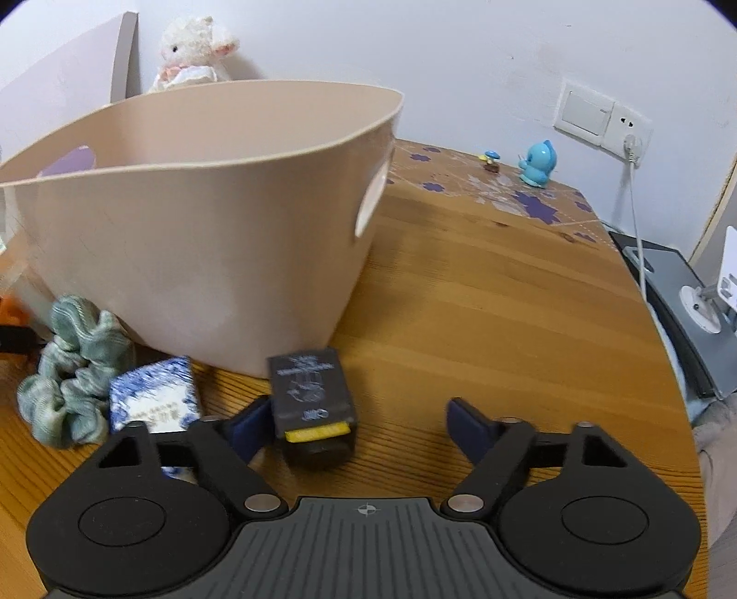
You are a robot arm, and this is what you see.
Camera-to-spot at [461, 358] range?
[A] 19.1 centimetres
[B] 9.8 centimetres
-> A
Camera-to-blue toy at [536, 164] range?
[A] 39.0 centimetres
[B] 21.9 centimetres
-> A
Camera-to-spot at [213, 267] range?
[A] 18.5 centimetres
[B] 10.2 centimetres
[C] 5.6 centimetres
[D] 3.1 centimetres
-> B
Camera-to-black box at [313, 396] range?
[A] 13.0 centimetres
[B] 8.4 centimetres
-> A
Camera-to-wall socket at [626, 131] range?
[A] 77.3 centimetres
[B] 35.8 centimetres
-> B
